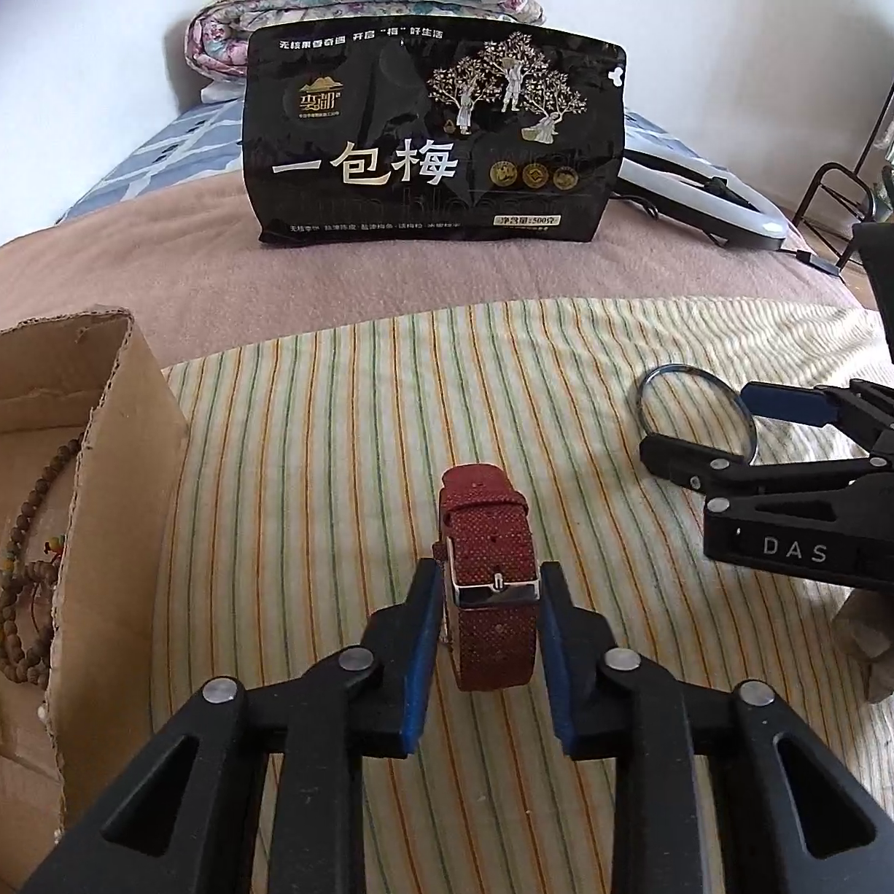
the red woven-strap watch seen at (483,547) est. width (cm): 2.1
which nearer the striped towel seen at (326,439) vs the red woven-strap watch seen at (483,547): red woven-strap watch
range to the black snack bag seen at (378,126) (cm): 20.3
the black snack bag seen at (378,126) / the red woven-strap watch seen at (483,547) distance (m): 0.245
